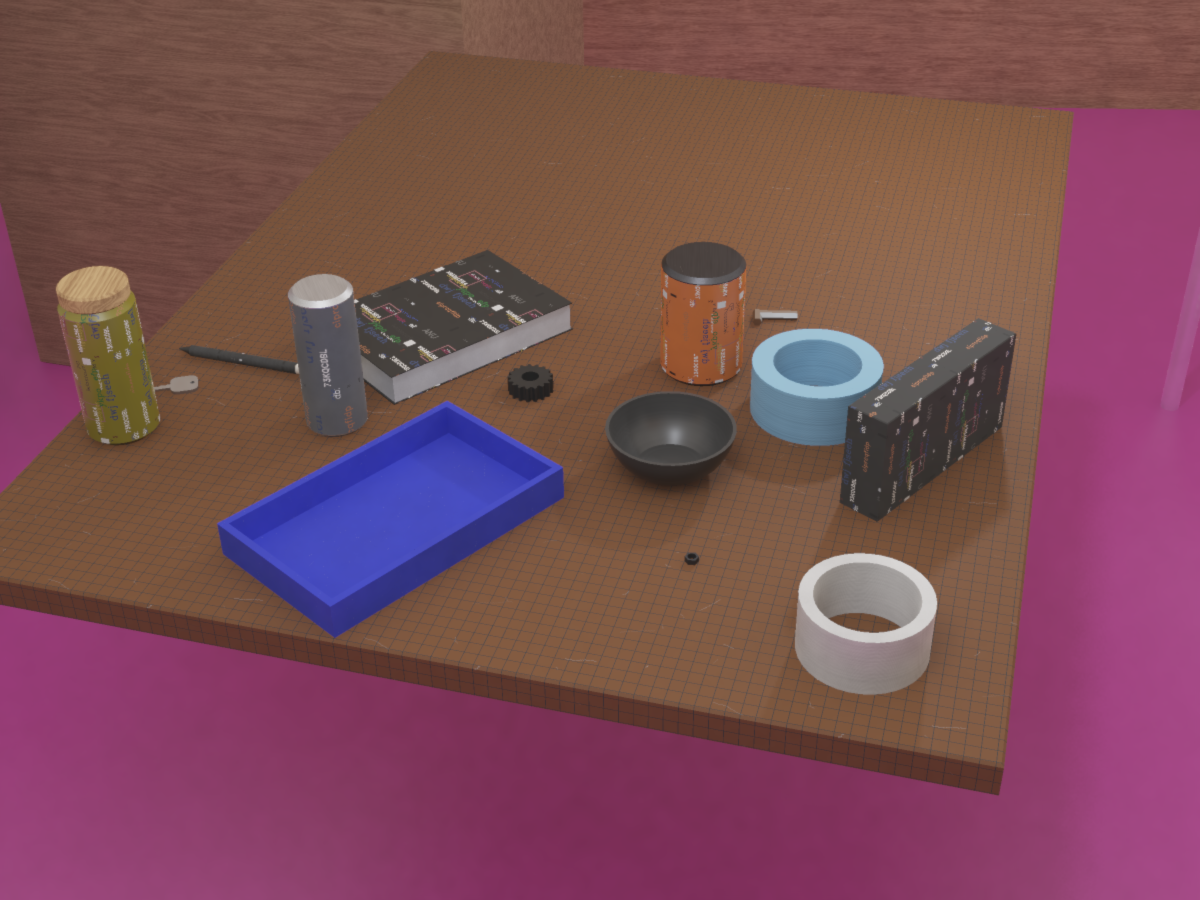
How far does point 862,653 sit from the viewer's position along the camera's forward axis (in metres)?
1.100

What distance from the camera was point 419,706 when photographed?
2020 mm

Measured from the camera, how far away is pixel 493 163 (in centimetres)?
182.5

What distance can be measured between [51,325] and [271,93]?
0.640 metres

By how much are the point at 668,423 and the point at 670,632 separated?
245 mm

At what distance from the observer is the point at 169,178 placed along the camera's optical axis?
2.408 m

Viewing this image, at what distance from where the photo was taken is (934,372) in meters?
1.281

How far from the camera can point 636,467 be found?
1290 millimetres

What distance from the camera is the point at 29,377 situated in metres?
2.659

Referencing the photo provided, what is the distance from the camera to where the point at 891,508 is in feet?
4.222

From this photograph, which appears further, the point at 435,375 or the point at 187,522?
the point at 435,375

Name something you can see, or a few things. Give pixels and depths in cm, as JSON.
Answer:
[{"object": "bowl", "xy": [670, 436], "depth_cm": 136.4}, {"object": "can", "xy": [328, 354], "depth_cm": 133.4}]

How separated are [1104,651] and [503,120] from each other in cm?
101.8

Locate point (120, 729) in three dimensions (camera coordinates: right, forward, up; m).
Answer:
(-0.592, 1.995, -0.345)

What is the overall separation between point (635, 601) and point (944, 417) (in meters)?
0.298

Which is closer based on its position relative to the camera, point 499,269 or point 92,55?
point 499,269

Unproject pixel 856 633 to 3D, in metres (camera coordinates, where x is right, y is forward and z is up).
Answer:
(0.175, 1.101, -0.125)
